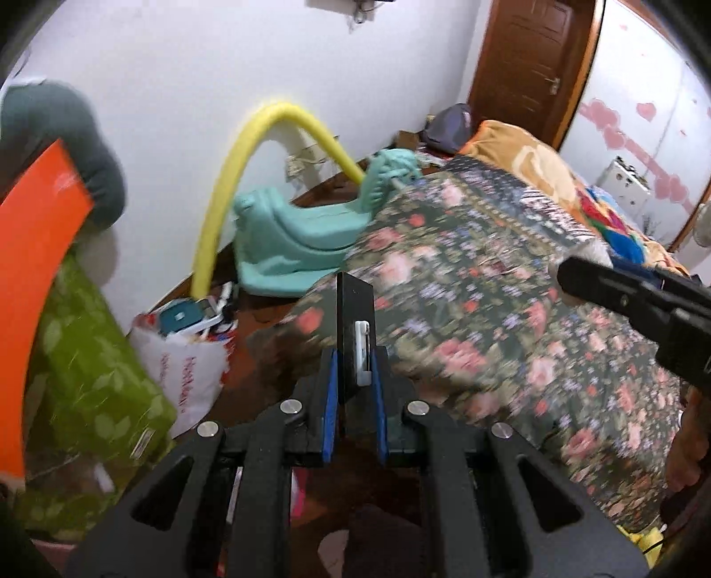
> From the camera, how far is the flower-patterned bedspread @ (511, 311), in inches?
That's 12.9 inches.
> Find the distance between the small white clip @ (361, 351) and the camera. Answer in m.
Roughly 0.117 meters from the viewpoint.
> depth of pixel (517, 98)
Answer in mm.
1807 millimeters from the camera.
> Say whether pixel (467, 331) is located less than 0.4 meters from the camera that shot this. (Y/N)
Y
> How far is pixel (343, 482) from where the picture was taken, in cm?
Maybe 56.0 centimeters.
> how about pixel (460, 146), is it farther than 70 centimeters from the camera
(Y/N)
Y
